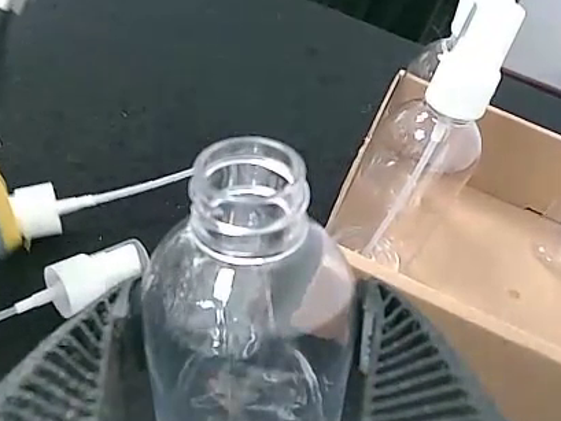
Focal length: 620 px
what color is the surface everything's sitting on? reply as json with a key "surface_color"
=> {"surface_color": "black"}
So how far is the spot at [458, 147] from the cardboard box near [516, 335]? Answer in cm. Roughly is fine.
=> Approximately 8 centimetres.
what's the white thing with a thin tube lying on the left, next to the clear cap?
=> it looks like a spray pump top for a bottle.
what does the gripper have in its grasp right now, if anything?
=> it's holding a clear bottle with no cap on.
